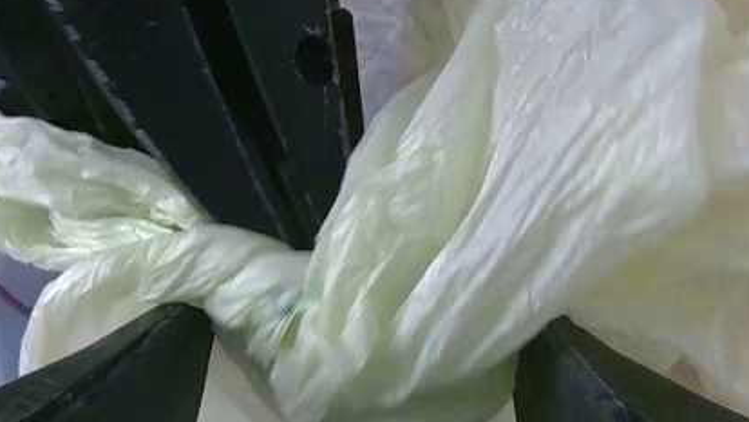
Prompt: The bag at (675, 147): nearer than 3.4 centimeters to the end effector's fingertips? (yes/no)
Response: no

